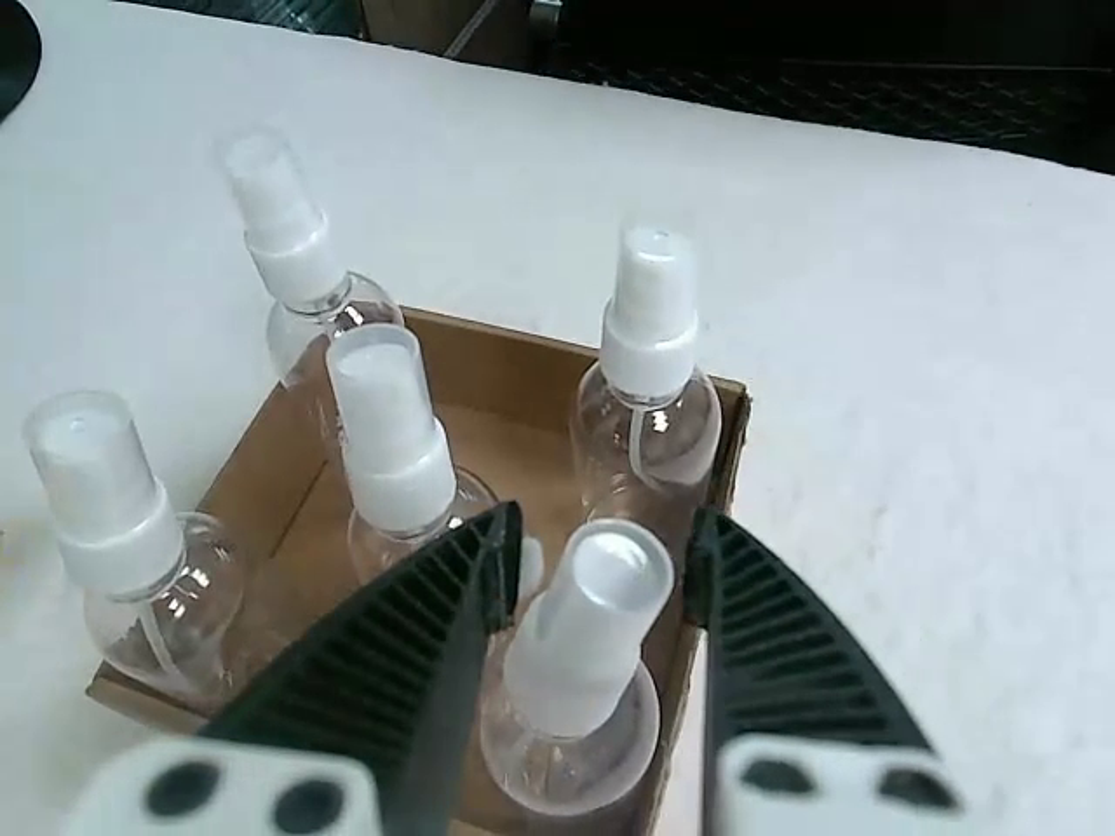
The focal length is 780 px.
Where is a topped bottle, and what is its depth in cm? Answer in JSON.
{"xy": [645, 422], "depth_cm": 21.3}
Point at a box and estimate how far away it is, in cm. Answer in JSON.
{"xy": [500, 384], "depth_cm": 30.9}
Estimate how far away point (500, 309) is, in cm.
35.0
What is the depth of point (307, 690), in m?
0.090
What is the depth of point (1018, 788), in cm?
24.2
